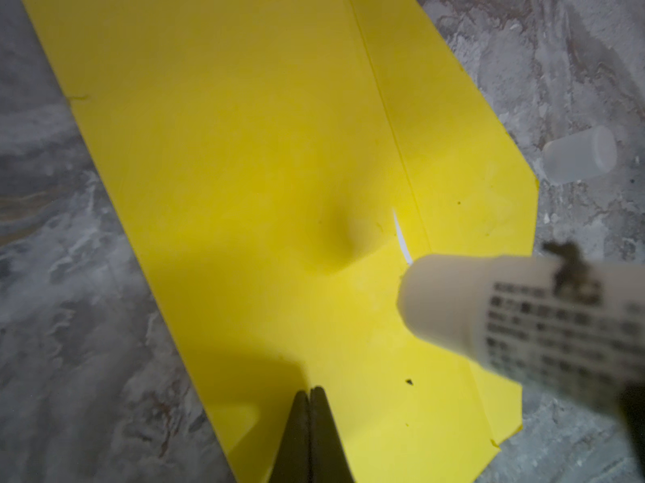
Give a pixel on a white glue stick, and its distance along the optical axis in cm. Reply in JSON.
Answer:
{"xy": [517, 318], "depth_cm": 5.1}

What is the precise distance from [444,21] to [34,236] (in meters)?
0.190

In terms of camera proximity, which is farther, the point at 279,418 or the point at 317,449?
the point at 279,418

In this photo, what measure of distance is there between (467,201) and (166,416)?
153 millimetres

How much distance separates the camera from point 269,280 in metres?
0.094

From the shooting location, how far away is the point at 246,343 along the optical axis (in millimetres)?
89

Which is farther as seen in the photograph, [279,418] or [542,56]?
[542,56]

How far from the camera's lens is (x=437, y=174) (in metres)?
0.133

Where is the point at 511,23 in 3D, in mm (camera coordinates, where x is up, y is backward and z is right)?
(121, -171, 112)

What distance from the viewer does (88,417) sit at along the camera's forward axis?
0.071m

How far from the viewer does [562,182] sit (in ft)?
0.572

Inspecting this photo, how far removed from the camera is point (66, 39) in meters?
0.075

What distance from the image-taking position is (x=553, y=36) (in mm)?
190

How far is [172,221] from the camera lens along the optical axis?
3.25 inches

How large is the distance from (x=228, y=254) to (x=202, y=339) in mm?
27

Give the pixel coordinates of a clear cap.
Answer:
[581,153]

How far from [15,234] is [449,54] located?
18.7 centimetres

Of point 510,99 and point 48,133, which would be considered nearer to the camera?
point 48,133

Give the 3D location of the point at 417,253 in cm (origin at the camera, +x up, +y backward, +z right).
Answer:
(-0.5, -12.4, 4.2)
